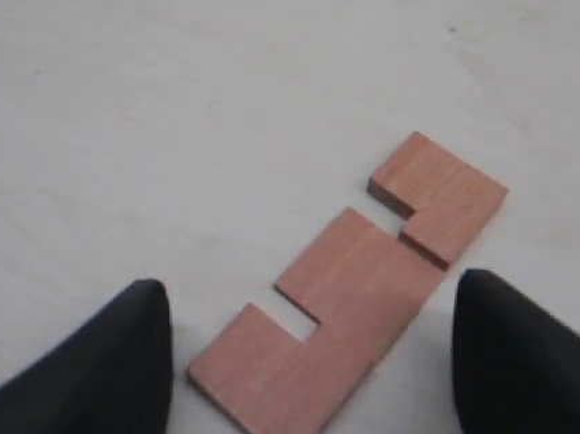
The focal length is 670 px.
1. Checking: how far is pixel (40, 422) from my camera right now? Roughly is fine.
Around 7 centimeters.
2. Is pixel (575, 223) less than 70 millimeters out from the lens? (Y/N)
N.
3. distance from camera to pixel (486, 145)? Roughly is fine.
Around 16 centimeters.
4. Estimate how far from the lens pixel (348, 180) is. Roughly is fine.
Around 15 centimeters.
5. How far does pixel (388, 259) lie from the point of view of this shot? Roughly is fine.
Around 14 centimeters.
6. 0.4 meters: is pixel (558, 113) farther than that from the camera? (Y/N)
N.
